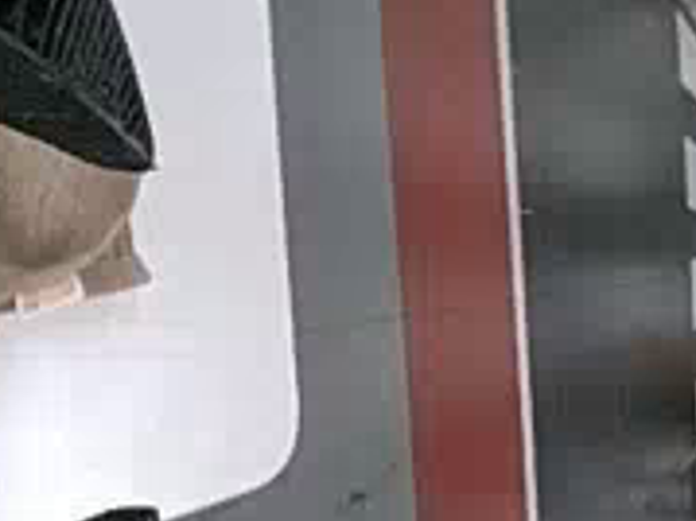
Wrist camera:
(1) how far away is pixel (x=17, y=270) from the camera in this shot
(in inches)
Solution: 13.4in from the camera.
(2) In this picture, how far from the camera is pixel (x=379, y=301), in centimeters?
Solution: 216.2cm, roughly.
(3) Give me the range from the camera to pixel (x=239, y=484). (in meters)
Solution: Its depth is about 0.433m.
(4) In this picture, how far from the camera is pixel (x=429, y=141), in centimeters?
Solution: It's roughly 248.5cm from the lens.
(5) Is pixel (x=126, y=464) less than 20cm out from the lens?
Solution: no
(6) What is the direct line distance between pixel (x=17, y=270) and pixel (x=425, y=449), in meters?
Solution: My estimate is 2.061m.
